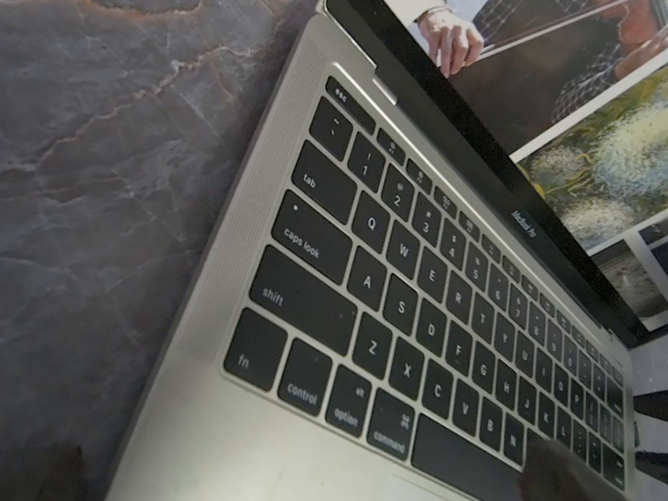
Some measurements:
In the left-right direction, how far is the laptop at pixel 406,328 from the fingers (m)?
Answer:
right by 0.041
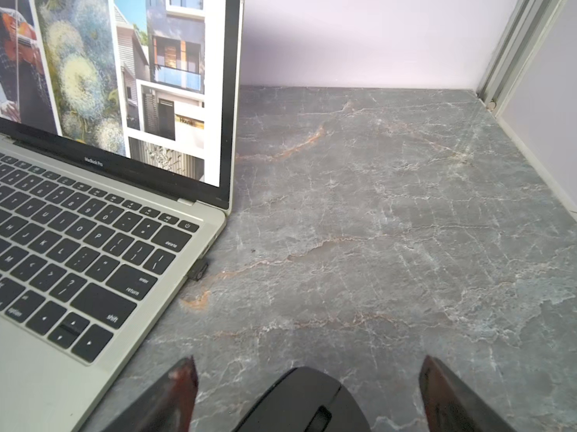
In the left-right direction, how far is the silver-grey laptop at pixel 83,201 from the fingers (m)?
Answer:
left by 0.188
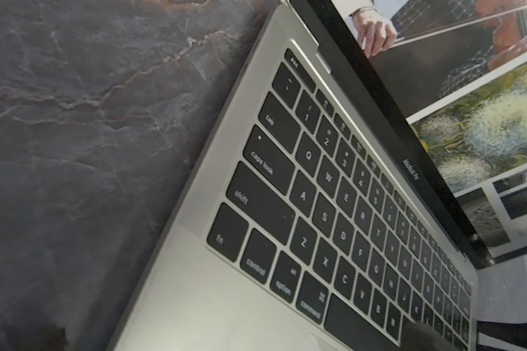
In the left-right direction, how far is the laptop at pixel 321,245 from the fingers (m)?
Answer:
right by 0.048
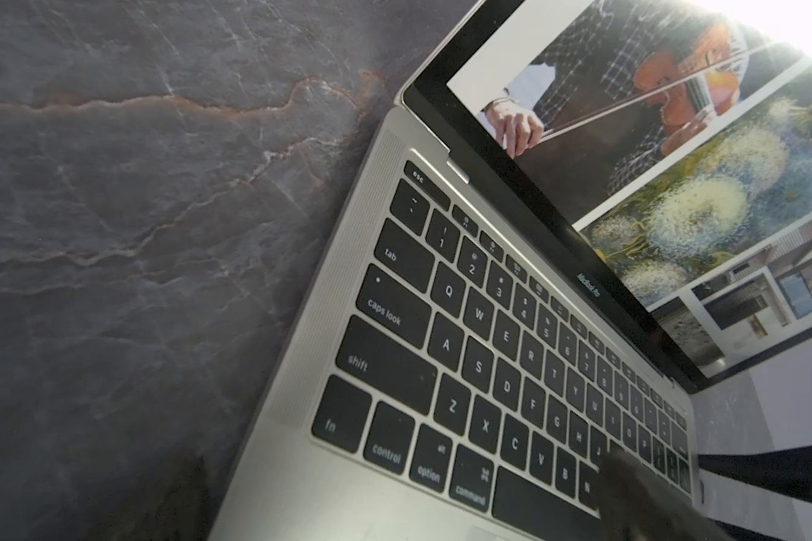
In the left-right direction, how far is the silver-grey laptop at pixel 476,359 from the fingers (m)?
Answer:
right by 0.034
